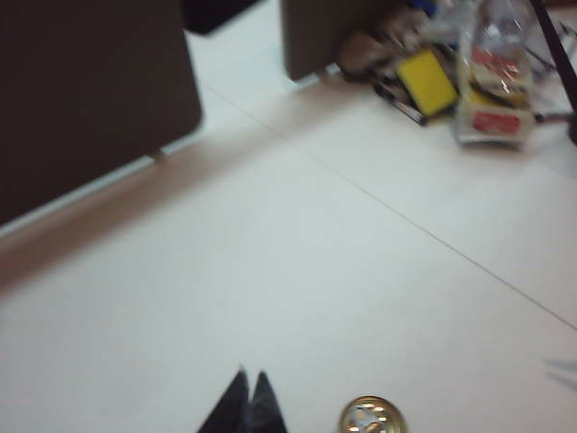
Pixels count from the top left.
[request] The yellow packet located at x=427, y=80 — depth? In mm, please.
[reply] 793 millimeters
[request] Who's farther from the camera here, the plastic bag located at x=494, y=77 or the top can located at x=372, y=422?
[reply] The plastic bag
[request] Tell me how far into the scene the spot at x=181, y=426 sits, measured from the camera. In mm, please.
[reply] 450 millimeters
[request] i need the depth for the spot at x=393, y=186
In mm, please.
[reply] 689 millimeters
[request] How far do you reckon the yellow packet located at x=427, y=80 is from the plastic bag located at x=494, y=77? In mm, please.
[reply] 115 millimeters
[request] Can you tell if the spot at x=252, y=101 is more than 2000 millimeters away from the camera?
[reply] Nope
